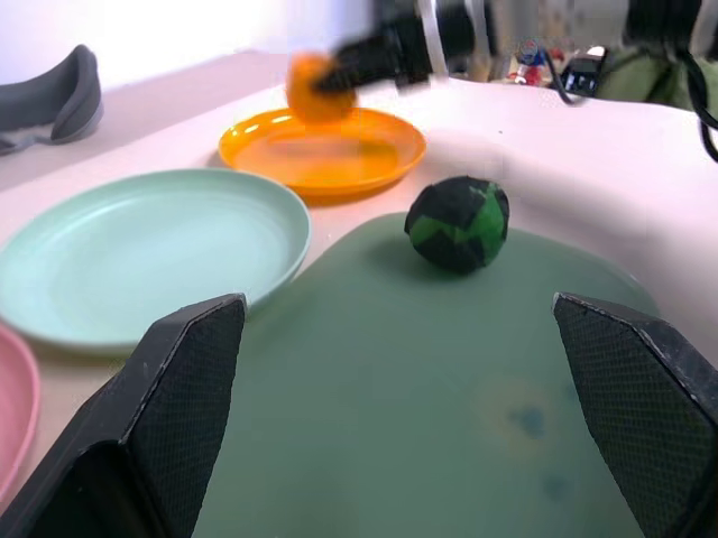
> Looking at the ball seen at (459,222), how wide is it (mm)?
Roughly 59 mm.
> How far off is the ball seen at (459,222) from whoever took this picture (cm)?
Roughly 25.5 cm.
